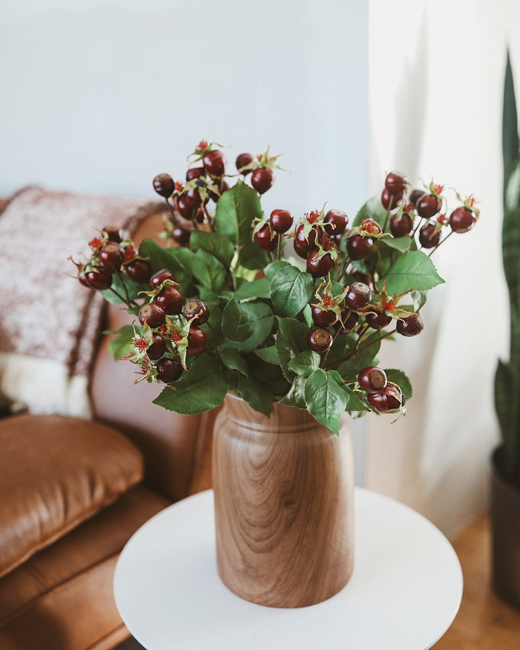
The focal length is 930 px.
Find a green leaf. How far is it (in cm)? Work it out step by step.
Position in the image: (241, 223)
Endpoints: (232, 187), (252, 267)
Span in pixels = √((252 - 232)² + (267 - 187)²) = 82 px
Actual span ≈ 8.7 cm
Depth = focal length × actual span / span in pixels = 930 × 8.7 / 82 = 98.7 cm
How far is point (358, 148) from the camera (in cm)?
123.5
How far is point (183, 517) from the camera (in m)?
1.184
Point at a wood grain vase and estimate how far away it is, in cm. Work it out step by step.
Position in the image: (283, 506)
Endpoints: (273, 406), (296, 605)
Span in pixels = √((296 - 273)² + (605 - 406)²) = 200 px
Actual span ≈ 21.0 cm
Depth = focal length × actual span / span in pixels = 930 × 21.0 / 200 = 97.7 cm
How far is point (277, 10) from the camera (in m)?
1.284
